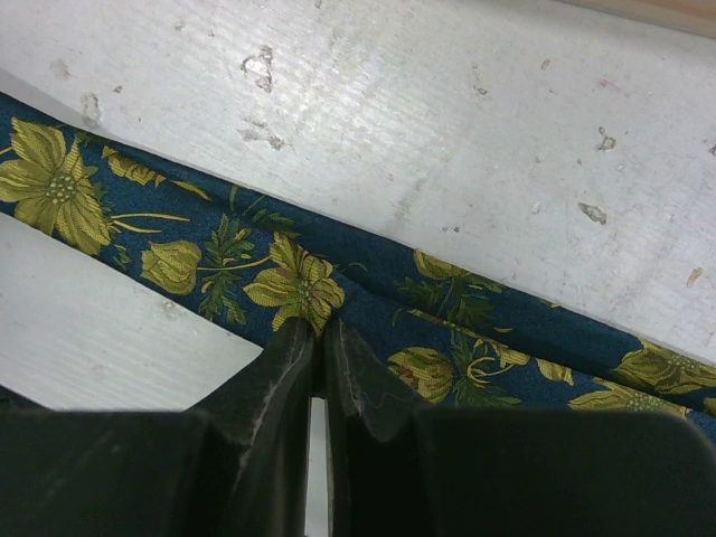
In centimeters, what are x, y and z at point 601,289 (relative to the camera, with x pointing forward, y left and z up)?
(17.3, -8.4, -0.7)

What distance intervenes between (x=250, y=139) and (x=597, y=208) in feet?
0.394

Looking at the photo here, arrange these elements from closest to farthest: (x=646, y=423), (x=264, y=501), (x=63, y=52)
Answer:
(x=646, y=423), (x=264, y=501), (x=63, y=52)

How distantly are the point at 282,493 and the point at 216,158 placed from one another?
116 mm

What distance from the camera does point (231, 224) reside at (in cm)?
15.4

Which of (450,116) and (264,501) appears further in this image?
(450,116)

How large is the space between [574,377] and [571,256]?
0.041 metres

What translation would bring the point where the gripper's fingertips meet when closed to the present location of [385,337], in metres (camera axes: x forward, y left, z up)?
(0.012, -0.021, -0.005)

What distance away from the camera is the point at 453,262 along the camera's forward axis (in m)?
0.170

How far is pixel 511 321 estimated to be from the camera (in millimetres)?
168

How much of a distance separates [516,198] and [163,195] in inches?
4.60

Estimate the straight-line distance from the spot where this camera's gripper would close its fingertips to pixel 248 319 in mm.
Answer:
24

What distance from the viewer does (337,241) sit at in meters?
0.162

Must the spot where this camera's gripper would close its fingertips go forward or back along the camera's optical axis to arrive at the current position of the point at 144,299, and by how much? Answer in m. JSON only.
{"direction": "forward", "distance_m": 0.021}

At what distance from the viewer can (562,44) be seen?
16.0 cm

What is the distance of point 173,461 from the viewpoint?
34 mm

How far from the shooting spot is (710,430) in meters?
0.168

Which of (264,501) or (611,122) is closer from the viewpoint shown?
(264,501)

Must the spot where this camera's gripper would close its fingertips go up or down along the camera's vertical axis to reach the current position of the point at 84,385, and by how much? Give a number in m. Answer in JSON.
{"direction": "down", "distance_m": 0.026}

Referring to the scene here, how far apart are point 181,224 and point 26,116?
0.201ft

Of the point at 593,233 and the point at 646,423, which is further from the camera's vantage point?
the point at 593,233

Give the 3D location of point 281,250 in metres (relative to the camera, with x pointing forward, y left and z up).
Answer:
(0.154, 0.025, 0.006)

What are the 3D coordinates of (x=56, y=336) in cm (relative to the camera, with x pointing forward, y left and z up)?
(17.1, 11.1, -2.5)

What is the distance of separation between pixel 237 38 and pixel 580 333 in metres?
0.151

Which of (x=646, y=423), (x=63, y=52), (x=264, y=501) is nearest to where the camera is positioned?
(x=646, y=423)

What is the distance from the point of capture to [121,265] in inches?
6.14

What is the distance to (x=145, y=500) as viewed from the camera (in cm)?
3.0
